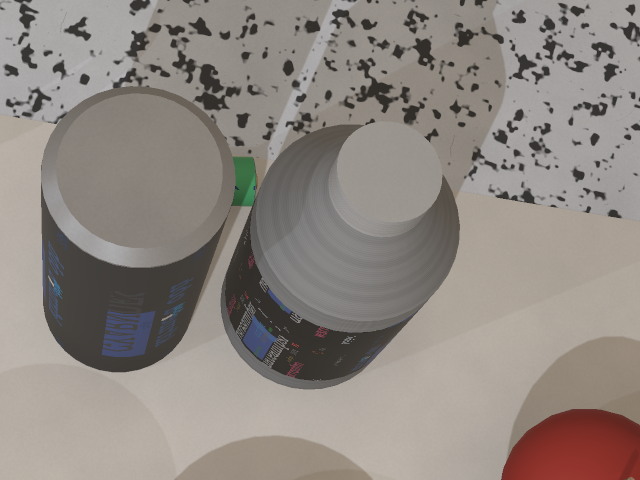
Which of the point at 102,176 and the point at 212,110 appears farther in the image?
the point at 212,110

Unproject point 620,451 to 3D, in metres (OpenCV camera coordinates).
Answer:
(0.099, 0.070, 0.468)

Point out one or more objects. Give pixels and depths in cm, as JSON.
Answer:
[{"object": "can", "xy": [130, 223], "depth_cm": 37.9}]

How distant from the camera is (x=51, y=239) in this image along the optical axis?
399 millimetres

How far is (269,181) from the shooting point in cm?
42.8

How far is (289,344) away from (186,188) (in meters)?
0.10

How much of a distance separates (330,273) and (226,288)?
92 millimetres

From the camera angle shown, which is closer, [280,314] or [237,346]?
[280,314]

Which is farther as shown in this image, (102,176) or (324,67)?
(324,67)

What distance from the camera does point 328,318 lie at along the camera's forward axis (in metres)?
0.42

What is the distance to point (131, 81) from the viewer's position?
0.54m

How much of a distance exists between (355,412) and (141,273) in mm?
151

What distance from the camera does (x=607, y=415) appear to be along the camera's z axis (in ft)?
1.58

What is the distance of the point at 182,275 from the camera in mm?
401

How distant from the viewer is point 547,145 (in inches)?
22.09

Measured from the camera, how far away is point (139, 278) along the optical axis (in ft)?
1.28

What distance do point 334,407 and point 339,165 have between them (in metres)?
0.14

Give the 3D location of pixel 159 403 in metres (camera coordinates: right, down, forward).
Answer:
(-0.057, 0.058, 0.501)
